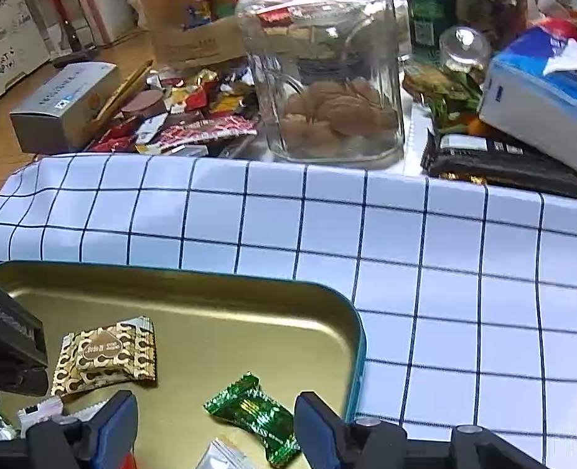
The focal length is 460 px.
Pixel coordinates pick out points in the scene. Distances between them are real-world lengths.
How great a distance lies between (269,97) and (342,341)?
0.705 feet

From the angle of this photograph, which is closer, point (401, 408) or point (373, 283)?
point (401, 408)

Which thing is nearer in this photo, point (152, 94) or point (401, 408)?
point (401, 408)

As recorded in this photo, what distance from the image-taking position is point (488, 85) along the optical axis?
33.8 cm

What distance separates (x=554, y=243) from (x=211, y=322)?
0.24 metres

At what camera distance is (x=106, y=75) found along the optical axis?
499 mm

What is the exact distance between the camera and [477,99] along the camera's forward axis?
38.2 cm

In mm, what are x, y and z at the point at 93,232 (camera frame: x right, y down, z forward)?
(-148, -4, 335)

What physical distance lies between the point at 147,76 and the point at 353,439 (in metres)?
0.52

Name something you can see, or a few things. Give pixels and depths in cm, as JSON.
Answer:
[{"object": "green candy", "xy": [254, 417], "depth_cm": 22.7}, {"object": "brown patterned packet", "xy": [107, 355], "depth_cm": 26.4}, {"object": "gold tray", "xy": [207, 307], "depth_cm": 30.2}, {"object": "tissue box", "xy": [544, 96], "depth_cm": 30.9}]

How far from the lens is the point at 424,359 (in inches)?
10.10

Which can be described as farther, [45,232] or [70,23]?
[70,23]

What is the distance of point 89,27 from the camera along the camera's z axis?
2113 mm

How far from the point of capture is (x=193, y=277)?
29.2 cm

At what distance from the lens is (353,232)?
310 millimetres

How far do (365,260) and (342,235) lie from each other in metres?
0.02

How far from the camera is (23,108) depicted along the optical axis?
0.45m

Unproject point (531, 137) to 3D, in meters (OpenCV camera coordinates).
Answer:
(0.198, -0.082, 0.335)
